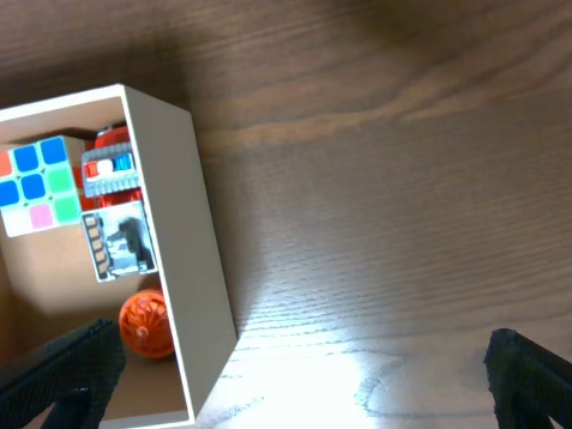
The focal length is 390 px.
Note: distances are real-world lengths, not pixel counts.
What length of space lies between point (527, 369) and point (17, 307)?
0.378 meters

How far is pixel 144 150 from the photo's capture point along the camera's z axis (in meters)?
0.209

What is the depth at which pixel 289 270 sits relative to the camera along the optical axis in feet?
0.996

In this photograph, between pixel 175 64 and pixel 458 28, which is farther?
pixel 175 64

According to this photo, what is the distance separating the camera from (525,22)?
0.866 ft

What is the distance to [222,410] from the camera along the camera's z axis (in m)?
0.323

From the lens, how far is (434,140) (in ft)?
0.919

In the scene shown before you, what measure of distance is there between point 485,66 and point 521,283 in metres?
0.162

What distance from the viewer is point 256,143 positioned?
0.296 metres

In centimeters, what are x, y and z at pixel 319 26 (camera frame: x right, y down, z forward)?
(2.5, -13.7, 28.1)

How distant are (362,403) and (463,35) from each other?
0.947 ft

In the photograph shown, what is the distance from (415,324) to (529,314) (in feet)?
0.278

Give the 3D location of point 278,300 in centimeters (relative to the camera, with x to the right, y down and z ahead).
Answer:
(-0.5, 6.7, 30.7)

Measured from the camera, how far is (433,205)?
0.935ft

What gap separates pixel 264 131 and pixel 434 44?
13.8cm

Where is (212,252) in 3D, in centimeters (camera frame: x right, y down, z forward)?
(-5.4, 2.8, 29.3)

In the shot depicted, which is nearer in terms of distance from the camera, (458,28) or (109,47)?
(458,28)

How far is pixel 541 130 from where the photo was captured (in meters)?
0.270

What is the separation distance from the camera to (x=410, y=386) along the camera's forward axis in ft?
0.990

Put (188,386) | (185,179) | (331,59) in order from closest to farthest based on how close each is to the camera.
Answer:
(188,386), (185,179), (331,59)

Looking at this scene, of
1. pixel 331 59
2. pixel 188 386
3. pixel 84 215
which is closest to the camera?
pixel 188 386

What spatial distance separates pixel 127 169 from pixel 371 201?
168 millimetres
